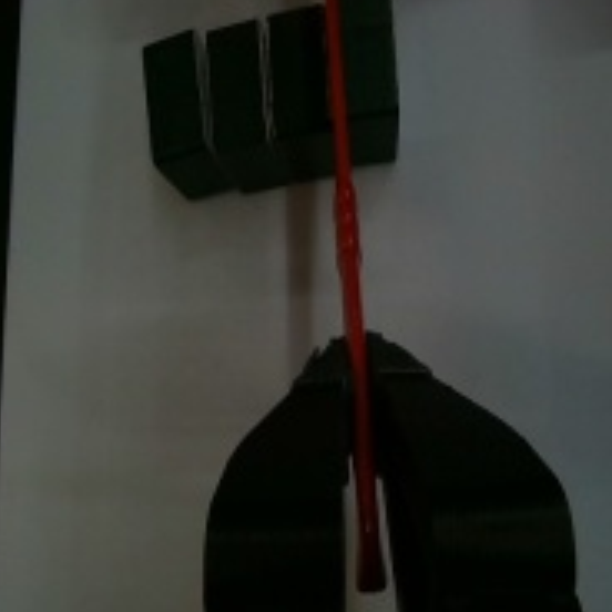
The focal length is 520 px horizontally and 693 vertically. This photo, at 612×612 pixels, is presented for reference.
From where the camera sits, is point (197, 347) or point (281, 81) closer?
point (281, 81)

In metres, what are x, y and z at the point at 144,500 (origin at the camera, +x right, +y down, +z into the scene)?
(-0.061, 0.055, 0.199)

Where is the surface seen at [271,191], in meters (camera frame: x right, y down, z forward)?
(-0.013, -0.034, 0.203)

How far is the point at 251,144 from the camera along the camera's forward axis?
0.548ft

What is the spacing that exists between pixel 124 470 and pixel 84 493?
0.056ft

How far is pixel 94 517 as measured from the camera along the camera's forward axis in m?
0.202

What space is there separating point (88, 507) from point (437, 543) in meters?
0.169

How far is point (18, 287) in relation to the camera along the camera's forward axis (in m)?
0.216

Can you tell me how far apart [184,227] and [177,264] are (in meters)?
0.011

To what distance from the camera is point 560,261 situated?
18.5 centimetres

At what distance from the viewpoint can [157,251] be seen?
0.682 feet

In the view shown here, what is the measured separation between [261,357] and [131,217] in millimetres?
68

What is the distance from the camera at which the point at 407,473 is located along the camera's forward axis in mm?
86

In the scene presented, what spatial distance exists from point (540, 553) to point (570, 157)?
0.494ft

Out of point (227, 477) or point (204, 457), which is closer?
point (227, 477)

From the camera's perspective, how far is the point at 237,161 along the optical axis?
6.91 inches

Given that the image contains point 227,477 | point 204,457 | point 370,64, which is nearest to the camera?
point 227,477

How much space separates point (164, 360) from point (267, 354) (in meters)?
0.041

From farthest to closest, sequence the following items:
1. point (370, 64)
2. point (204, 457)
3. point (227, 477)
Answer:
point (204, 457) > point (370, 64) > point (227, 477)

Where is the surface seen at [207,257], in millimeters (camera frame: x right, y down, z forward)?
(-38, -14, 205)

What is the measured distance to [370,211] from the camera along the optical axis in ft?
0.645

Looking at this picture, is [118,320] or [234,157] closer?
[234,157]

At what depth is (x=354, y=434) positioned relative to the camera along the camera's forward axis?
0.375ft
